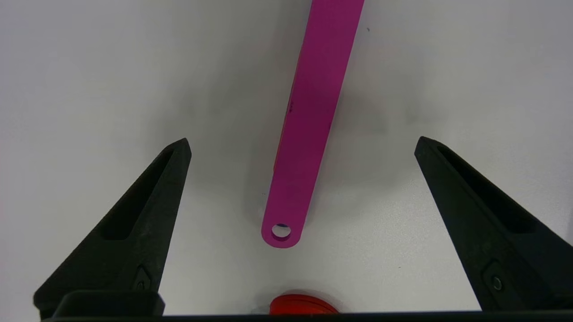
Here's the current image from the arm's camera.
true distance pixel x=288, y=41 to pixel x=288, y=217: 8 centimetres.
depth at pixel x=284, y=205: 14 centimetres.
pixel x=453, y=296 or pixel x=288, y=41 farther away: Pixel x=453, y=296.
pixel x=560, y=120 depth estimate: 13 centimetres.
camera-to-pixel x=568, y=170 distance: 14 centimetres.
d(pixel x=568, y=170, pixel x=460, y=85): 7 centimetres.
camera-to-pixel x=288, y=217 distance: 14 centimetres.
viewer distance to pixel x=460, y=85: 13 centimetres.
